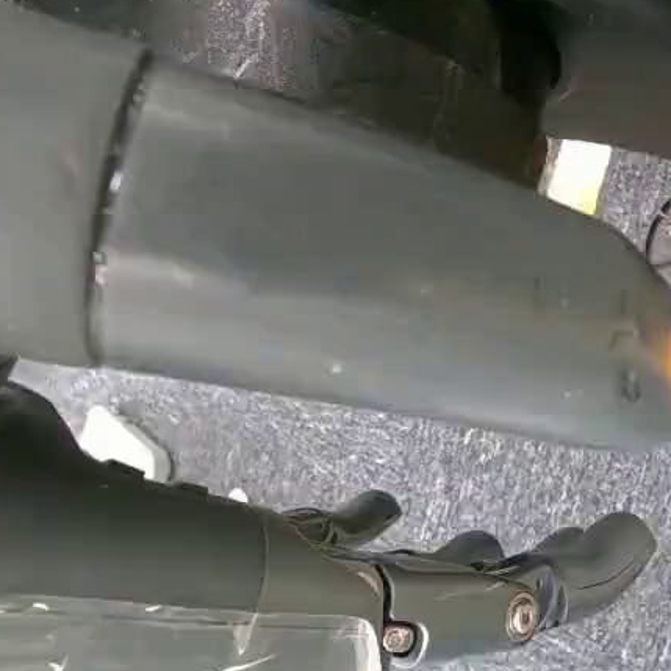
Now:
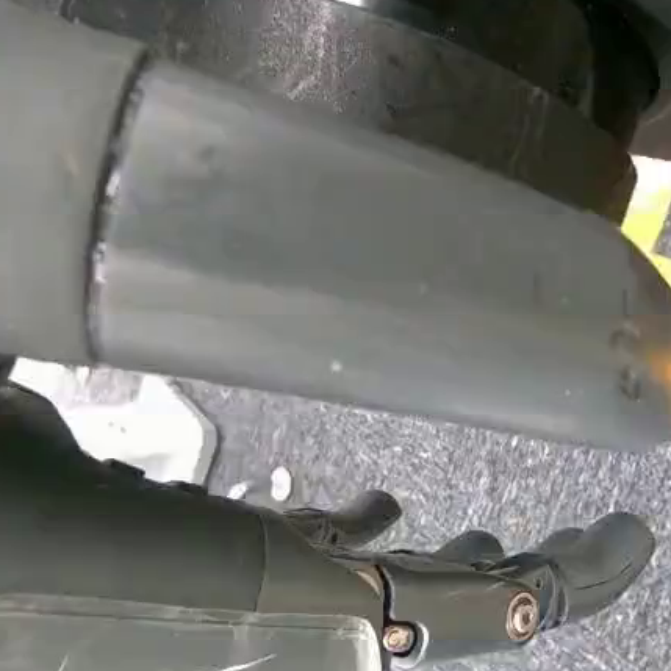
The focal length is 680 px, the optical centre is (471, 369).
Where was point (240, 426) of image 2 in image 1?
[192, 450]
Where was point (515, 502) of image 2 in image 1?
[472, 499]
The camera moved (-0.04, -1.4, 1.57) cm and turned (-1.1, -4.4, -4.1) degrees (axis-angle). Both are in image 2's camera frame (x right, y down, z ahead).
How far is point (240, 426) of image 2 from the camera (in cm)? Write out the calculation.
In image 1: (192, 450)
Lens distortion: small
With the camera's turn undone = (192, 450) rotated by (1.1, 4.4, 4.1) degrees = (247, 417)
Parallax in y = 417 − 426 = -9 px, too small to triangulate
Estimated depth ≈ 107.9 cm
